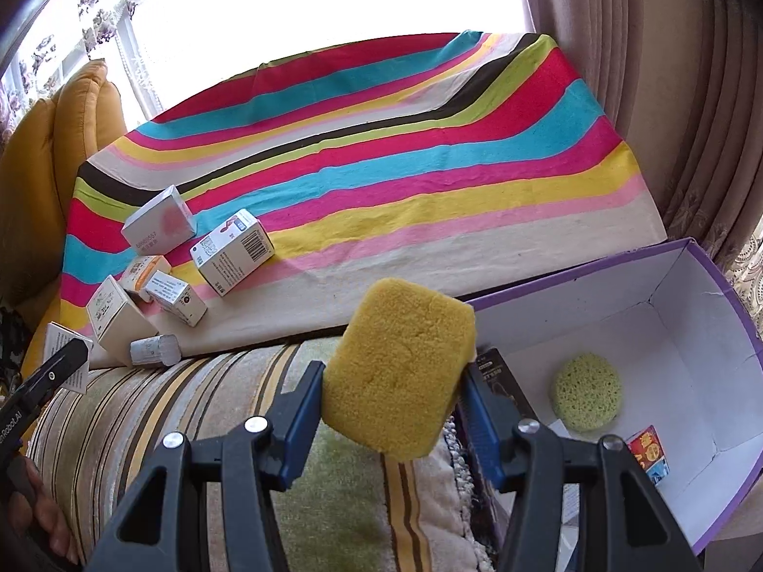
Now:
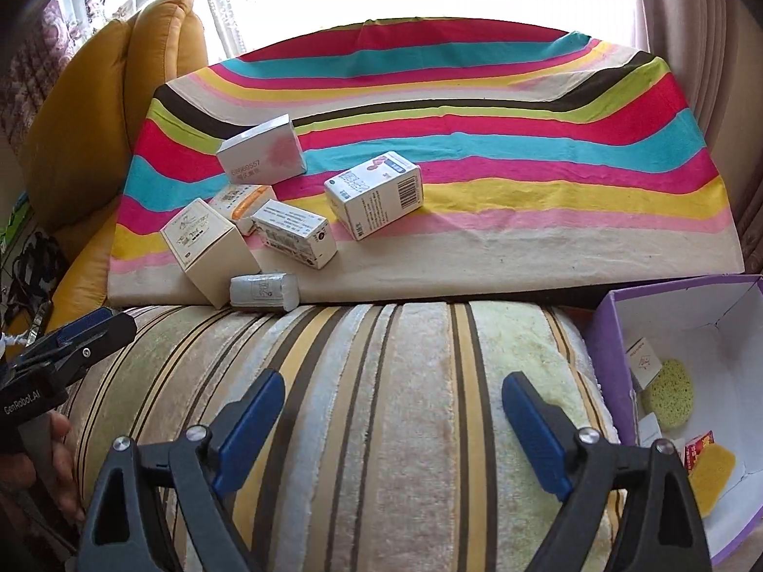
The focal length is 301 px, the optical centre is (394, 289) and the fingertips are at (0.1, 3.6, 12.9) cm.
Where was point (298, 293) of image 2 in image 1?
[178, 349]
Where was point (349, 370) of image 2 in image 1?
[185, 416]
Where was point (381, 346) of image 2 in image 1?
[210, 394]
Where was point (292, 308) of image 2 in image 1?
[174, 363]
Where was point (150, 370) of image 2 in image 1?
[83, 426]
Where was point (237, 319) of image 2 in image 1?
[139, 376]
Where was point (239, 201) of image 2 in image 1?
[139, 273]
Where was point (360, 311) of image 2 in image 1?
[215, 362]
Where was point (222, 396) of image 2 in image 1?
[115, 447]
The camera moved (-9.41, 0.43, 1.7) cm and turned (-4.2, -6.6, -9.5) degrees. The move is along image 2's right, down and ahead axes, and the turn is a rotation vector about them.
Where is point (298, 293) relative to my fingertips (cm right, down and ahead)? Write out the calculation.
Same point in image 1: (178, 349)
Lens distortion: too large to triangulate
Estimated depth ~ 20.6 cm
Right of the camera ~ -6.9 cm
Down from the camera ~ 0.3 cm
Offset = (right, down, depth) - fingertips = (-6.9, 0.3, 20.6) - (0.1, 3.6, 12.9) = (-7.0, -3.3, 7.7) cm
If I closed now, would that point be between the fingertips? no
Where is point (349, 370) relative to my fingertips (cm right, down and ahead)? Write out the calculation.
Same point in image 1: (185, 416)
Lens distortion: too large to triangulate
Estimated depth ~ 13.4 cm
Right of the camera ~ -2.1 cm
Down from the camera ~ 3.8 cm
Offset = (right, down, depth) - fingertips = (-2.1, 3.8, 13.4) - (0.1, 3.6, 12.9) = (-2.2, 0.2, 0.5) cm
If I closed now, would that point be between the fingertips? maybe
